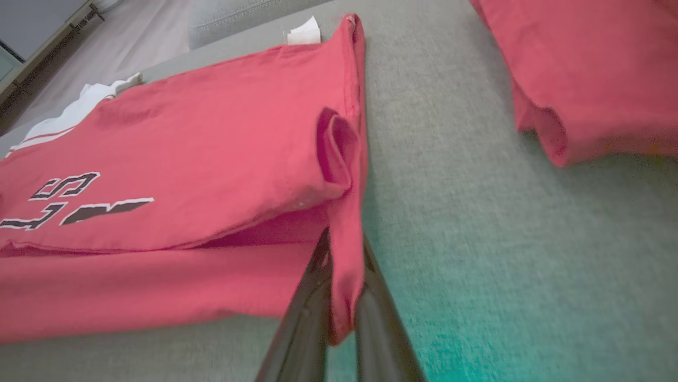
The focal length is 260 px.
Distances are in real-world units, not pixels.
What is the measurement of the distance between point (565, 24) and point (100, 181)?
28.5cm

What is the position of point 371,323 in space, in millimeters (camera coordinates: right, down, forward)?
(8, 27, 64)

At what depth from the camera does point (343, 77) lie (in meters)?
0.154

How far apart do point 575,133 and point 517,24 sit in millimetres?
75

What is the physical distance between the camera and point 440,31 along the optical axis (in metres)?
0.181

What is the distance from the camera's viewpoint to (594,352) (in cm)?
8.5

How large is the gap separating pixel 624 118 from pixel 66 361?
0.276 meters

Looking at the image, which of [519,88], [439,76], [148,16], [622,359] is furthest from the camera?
[148,16]

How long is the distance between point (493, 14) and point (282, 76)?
0.448 ft

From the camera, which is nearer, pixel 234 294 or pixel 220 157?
pixel 234 294

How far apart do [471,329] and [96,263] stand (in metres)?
0.174

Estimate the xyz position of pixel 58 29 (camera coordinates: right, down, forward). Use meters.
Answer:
(-2.060, -1.338, 1.752)

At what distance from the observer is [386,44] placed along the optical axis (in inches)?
7.28

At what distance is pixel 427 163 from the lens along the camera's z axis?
0.422 ft

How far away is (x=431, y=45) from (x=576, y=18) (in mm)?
81

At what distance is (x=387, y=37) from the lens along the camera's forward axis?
190mm

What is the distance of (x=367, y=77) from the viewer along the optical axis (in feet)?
0.556

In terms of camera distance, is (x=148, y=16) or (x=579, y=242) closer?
(x=579, y=242)

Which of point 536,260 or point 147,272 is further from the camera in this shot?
point 147,272

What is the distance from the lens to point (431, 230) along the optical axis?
114mm

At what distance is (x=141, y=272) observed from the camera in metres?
0.121

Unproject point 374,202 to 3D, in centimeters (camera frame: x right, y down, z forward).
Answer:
(1.7, -0.4, 12.6)

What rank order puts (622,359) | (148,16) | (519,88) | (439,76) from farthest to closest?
(148,16) > (439,76) > (519,88) > (622,359)
